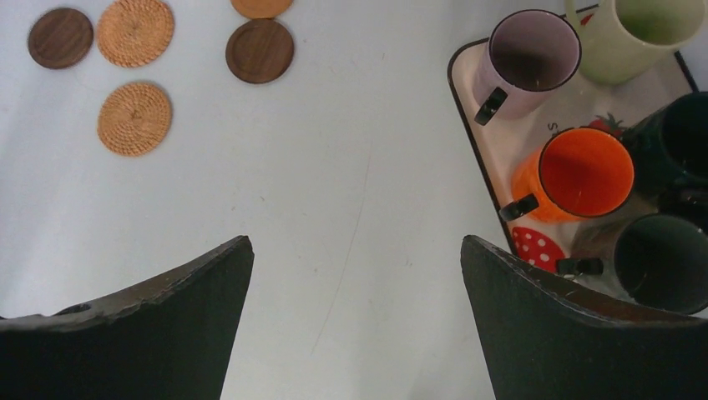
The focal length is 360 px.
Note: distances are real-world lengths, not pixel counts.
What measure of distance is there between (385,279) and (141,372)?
0.349 metres

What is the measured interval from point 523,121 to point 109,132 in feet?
1.703

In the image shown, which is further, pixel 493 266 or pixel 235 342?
pixel 235 342

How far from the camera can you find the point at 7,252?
0.445 metres

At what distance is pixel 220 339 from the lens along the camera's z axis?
4.57 inches

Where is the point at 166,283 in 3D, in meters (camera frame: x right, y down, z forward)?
(-0.050, 0.021, 0.093)

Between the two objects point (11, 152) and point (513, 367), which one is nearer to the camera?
point (513, 367)

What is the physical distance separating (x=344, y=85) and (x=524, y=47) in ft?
0.689

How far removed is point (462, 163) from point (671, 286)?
0.777 feet

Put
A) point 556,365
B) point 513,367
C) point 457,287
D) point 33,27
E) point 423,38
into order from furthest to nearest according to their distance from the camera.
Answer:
point 33,27
point 423,38
point 457,287
point 513,367
point 556,365

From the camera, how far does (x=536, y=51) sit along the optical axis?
387mm

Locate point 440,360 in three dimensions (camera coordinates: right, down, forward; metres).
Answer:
(0.092, 0.175, 0.394)

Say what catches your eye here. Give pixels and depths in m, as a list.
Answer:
- cups (584, 171): 0.391 m
- tray (576, 107): 0.427 m

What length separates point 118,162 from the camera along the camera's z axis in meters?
0.454

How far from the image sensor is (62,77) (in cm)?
47.9

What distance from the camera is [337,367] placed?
399mm

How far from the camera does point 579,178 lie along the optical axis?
0.400 metres

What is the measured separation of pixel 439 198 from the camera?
0.422m
